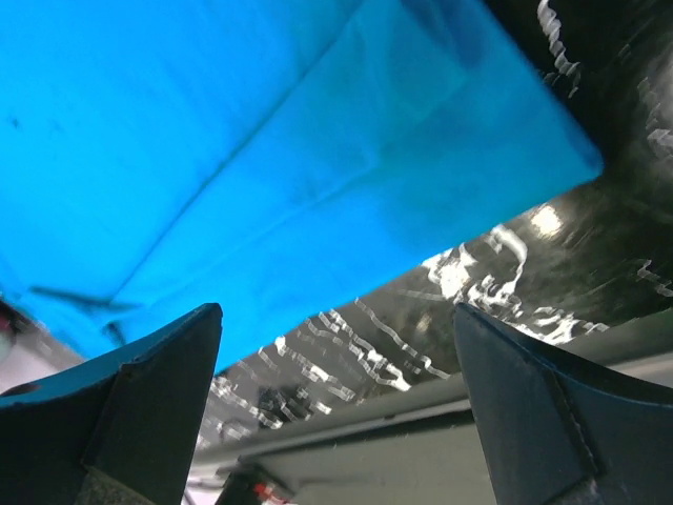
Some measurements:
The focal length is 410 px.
Hey, is the blue cloth at (263, 158) within 10 cm of your fingertips right now? yep
